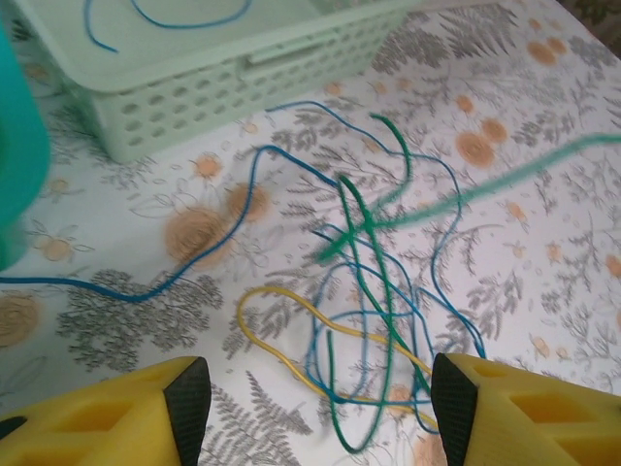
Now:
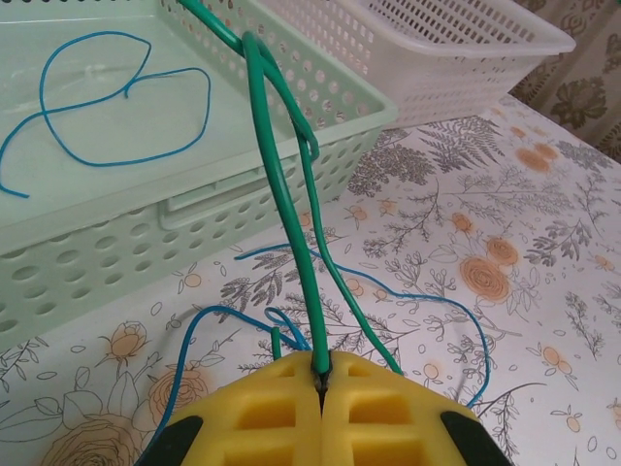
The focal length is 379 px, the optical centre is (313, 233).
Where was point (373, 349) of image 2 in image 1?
[382, 189]
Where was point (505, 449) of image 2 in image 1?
[466, 261]
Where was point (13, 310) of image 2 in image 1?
[142, 129]
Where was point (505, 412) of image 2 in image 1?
[470, 239]
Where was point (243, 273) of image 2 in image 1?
[287, 126]
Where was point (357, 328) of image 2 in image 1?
[371, 174]
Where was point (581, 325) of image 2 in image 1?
[543, 192]
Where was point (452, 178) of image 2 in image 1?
[463, 64]
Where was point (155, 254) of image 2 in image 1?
[228, 101]
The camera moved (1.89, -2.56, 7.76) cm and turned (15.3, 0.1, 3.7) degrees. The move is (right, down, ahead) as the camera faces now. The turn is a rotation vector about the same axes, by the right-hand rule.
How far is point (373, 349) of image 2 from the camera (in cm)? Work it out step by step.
Match in image 1: (382, 189)
Lens distortion: small
With the camera's turn undone = (382, 189) rotated by (-15.3, -0.1, -3.7) degrees = (382, 286)
Parallax in y = 286 - 349 = -63 px
Pixels from centre = 286 - 233 = 53 px
Depth = (focal length * move down - pixels from centre * move ahead) / parallax = (379 * (-2.56) - 53 * 7.76) / (-63) = (-970.24 - 411.28) / (-63) = -1381.52 / (-63) = 21.9 cm
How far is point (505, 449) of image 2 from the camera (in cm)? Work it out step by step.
Match in image 1: (466, 261)
Lens distortion: small
With the camera's turn undone = (466, 261) rotated by (-15.3, -0.1, -3.7) degrees = (478, 356)
Parallax in y = 356 - 449 = -93 px
Pixels from centre = 356 - 233 = 123 px
Depth = (focal length * move down - pixels from centre * move ahead) / parallax = (379 * (-2.56) - 123 * 7.76) / (-93) = (-970.24 - 954.48) / (-93) = -1924.72 / (-93) = 20.7 cm
